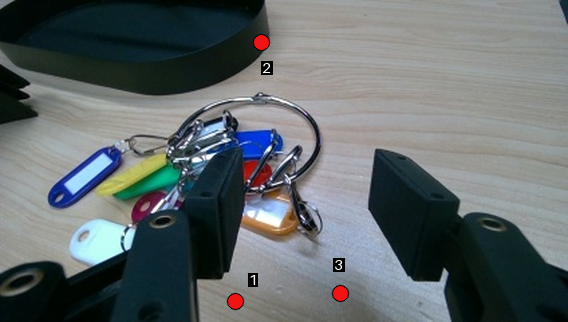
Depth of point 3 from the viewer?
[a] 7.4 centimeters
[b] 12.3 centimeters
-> b
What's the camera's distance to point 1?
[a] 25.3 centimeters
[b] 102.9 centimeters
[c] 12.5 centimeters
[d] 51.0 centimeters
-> c
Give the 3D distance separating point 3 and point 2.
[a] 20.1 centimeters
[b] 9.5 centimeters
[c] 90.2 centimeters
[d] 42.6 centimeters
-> a
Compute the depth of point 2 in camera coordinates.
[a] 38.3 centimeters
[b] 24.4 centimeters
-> b
